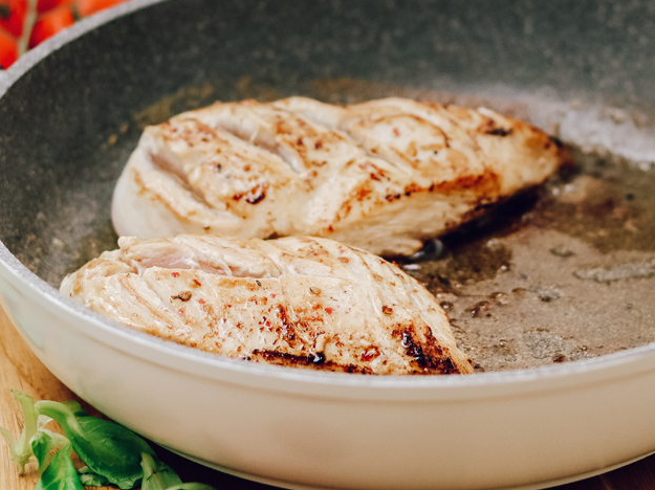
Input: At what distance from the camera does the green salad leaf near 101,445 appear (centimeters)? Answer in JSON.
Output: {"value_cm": 36.9}
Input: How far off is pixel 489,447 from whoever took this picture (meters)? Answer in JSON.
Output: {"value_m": 0.332}
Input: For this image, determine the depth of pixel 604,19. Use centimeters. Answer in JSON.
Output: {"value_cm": 49.0}
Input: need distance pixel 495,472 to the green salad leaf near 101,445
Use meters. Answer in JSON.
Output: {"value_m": 0.105}
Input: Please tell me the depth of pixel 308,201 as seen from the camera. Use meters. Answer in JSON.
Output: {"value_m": 0.417}
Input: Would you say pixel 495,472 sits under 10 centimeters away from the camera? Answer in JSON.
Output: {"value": false}
